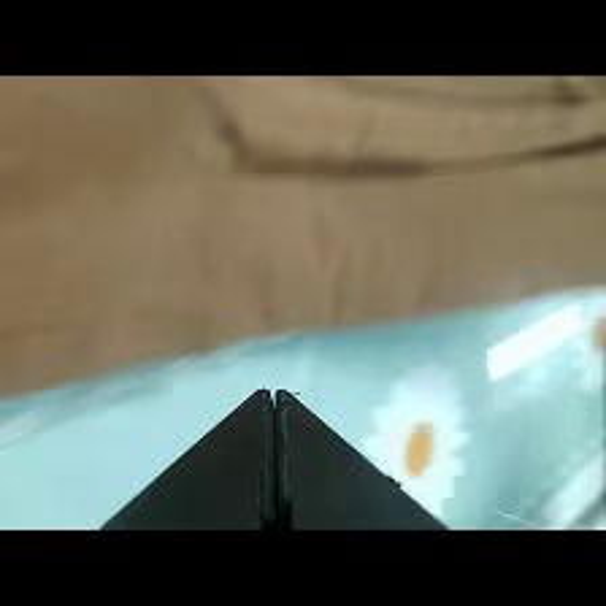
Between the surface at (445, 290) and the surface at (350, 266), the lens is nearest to the surface at (350, 266).
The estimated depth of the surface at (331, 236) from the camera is 0.351 metres.
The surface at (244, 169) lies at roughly 0.309 metres from the camera.
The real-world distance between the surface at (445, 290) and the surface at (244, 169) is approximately 0.181 metres.
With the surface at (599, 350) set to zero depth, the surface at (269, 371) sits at -0.282 metres.
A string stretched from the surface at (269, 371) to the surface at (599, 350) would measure 0.416 metres.
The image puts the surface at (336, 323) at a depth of 0.361 metres.
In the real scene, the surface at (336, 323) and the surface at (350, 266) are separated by 0.033 metres, point to point.
